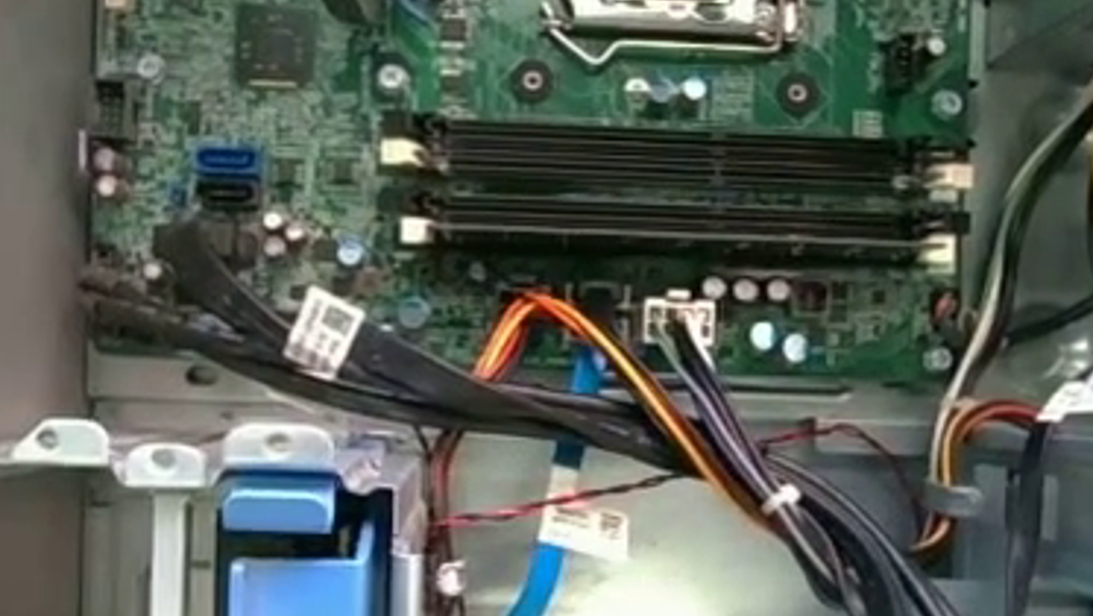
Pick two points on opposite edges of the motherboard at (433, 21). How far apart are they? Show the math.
Actual size ≈ 24.1 cm
Edges: (102, 12), (969, 38)
Size in the image = √((969 - 102)² + (38 - 12)²) = 867 px
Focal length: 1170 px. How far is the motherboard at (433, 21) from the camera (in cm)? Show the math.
Depth = focal length · actual size / size in the image = 1170 · 24.1 / 867 = 32.5 cm
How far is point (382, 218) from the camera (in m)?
0.319
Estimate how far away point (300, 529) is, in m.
0.182
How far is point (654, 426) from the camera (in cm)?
28.1
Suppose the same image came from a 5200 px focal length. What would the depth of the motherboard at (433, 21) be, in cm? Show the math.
Depth = focal length · actual size / size in the image = 5200 · 24.1 / 867 = 144.5 cm
